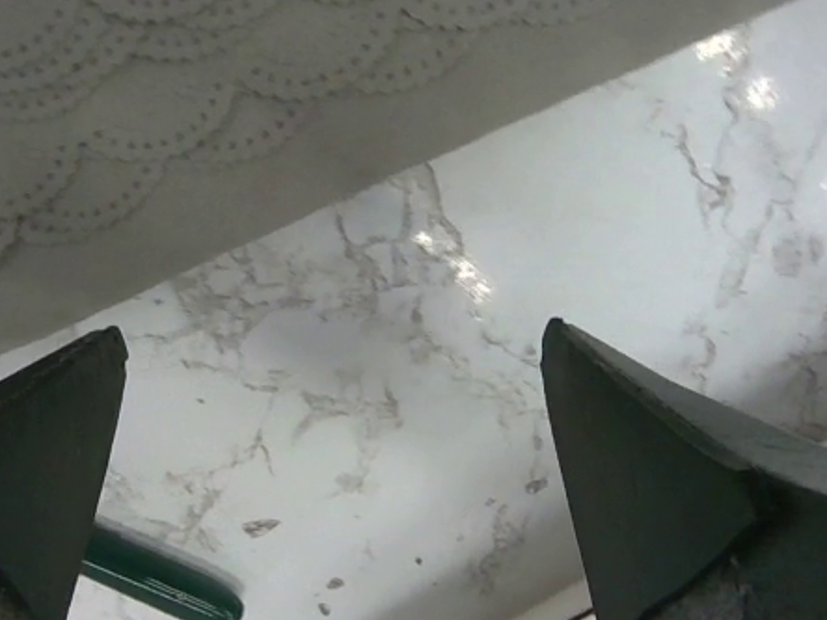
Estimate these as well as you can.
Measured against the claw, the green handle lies left.
